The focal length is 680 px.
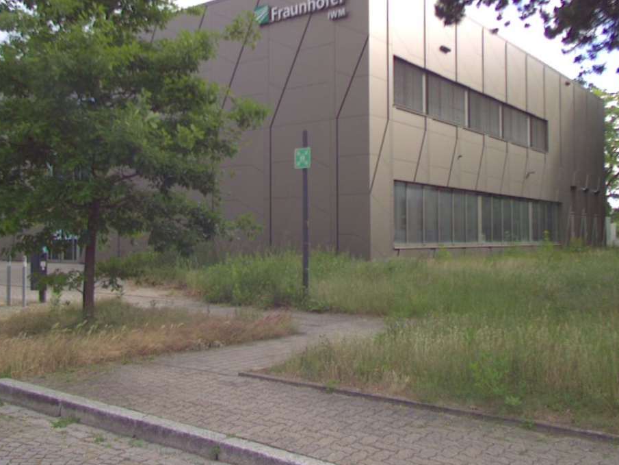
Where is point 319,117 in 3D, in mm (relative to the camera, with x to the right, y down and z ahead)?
(315, -3660, 22433)

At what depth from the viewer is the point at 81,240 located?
378 inches

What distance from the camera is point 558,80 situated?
125ft

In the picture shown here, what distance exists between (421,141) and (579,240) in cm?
1553

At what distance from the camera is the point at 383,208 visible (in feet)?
72.1

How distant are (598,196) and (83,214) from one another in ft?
132

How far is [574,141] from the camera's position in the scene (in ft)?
132

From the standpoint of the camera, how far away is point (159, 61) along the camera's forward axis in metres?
9.32

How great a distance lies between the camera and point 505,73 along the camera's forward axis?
102ft

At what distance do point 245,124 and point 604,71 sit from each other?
217 inches

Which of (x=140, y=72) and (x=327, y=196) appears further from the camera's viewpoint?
(x=327, y=196)

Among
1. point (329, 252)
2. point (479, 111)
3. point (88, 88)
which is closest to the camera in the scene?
point (88, 88)

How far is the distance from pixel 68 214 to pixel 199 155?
2058 millimetres

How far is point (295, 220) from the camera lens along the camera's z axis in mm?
22977

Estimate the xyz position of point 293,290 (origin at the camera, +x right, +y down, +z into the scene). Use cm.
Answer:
(-34, 114, 1411)

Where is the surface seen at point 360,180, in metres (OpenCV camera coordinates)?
(1.57, -1.58, 21.52)

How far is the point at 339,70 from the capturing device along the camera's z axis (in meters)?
21.9

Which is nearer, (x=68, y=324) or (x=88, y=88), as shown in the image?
(x=88, y=88)

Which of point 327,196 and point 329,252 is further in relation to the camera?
point 327,196

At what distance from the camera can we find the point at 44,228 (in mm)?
9682

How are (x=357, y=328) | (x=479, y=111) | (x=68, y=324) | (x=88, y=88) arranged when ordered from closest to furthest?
(x=88, y=88)
(x=68, y=324)
(x=357, y=328)
(x=479, y=111)

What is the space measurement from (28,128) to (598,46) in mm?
8362

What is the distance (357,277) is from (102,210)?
793cm
